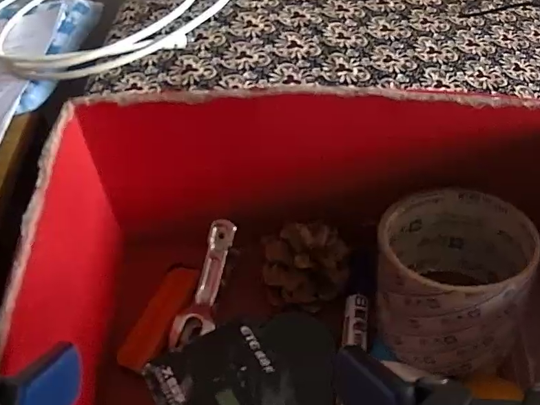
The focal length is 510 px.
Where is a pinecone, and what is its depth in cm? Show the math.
Pixel: (306, 259)
Edge pixels: (261, 268), (349, 265)
Size in the image = √((349 - 261)² + (268 - 265)²) = 88 px
Actual size ≈ 4.9 cm
Distance = focal length × actual size / size in the image = 510 × 4.9 / 88 = 28.4 cm
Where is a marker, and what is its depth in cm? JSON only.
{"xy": [355, 314], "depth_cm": 26.6}
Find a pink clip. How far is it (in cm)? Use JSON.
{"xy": [213, 266], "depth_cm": 28.0}
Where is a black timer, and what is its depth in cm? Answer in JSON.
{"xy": [251, 403], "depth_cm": 22.5}
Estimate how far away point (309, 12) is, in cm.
46.3
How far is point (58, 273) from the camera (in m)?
0.212
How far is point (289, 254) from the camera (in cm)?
27.3
